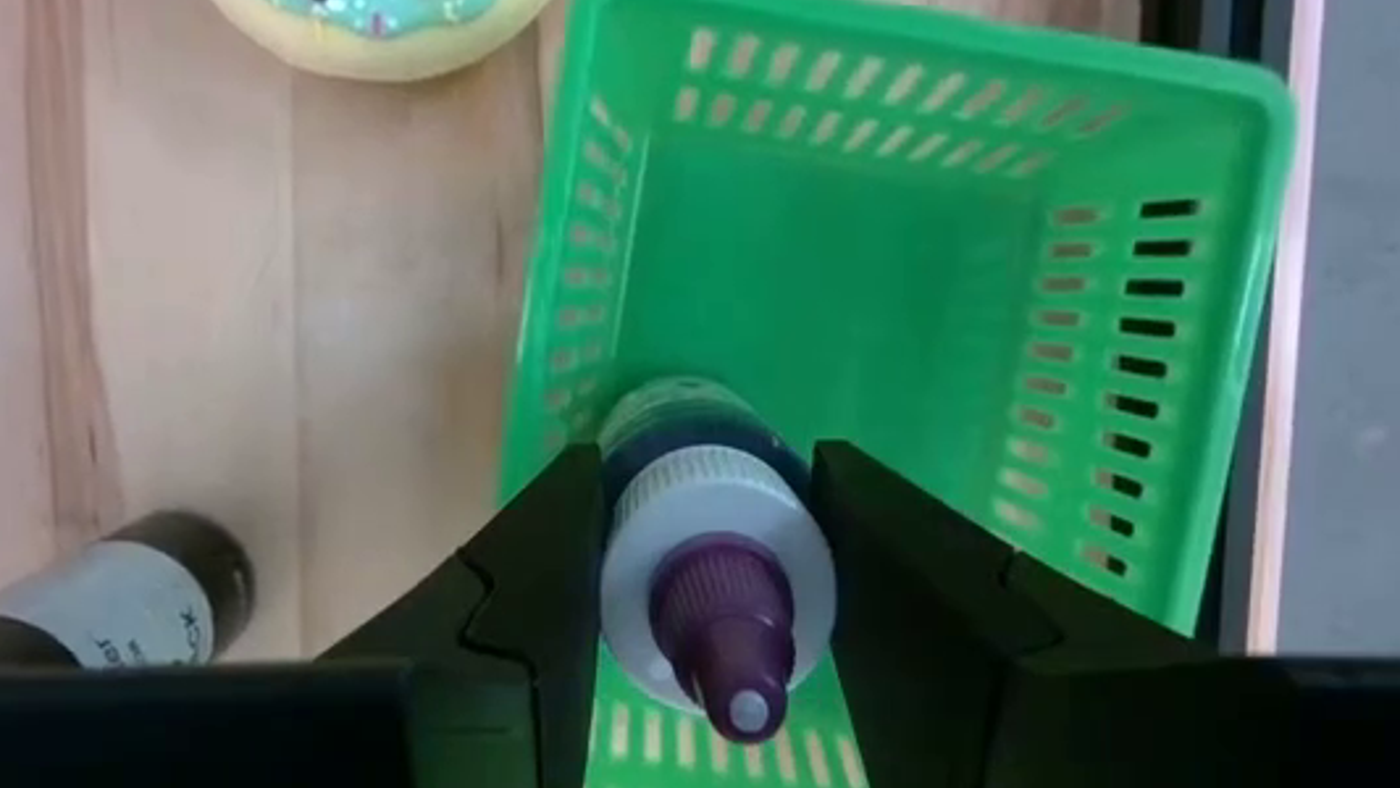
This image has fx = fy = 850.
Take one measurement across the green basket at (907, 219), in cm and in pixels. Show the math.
True span ≈ 11.3 cm
Edges: (543, 217), (1249, 354)
Span in pixels = √((1249 − 543)² + (354 − 217)²) = 719 px
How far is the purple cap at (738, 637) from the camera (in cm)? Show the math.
True span ≈ 1.4 cm
Edges: (656, 642), (793, 635)
Span in pixels = √((793 − 656)² + (642 − 635)²) = 137 px
Depth = focal length × true span ÷ span in pixels = 850 × 1.4 ÷ 137 = 8.7 cm
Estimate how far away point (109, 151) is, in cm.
18.0
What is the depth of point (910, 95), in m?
0.149
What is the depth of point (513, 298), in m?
0.186
